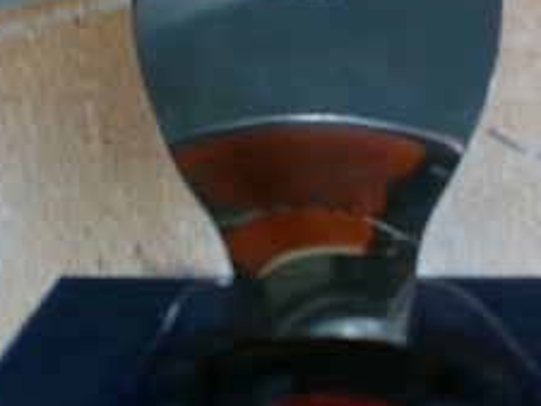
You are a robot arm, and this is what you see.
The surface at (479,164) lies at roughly 26 centimetres from the camera.
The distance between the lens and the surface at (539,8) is 26 centimetres.
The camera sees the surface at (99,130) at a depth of 24 centimetres.
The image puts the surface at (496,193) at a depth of 26 centimetres.
